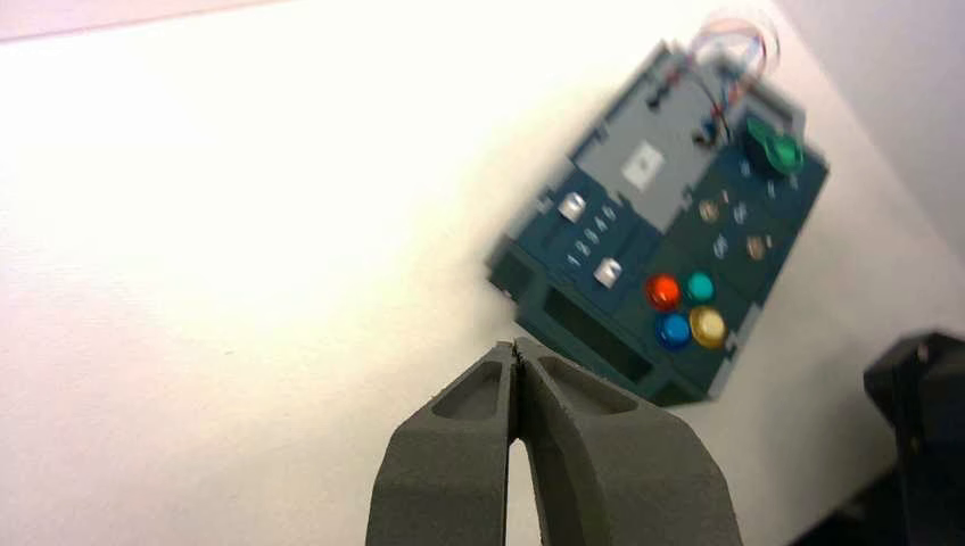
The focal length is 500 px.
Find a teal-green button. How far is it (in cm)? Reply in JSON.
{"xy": [698, 283], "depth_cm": 42.0}
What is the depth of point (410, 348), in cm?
44.4
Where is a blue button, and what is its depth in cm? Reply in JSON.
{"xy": [671, 323], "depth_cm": 40.2}
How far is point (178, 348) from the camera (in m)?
0.404
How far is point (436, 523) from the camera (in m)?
0.069
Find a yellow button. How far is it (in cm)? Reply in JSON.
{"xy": [708, 327], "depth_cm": 40.8}
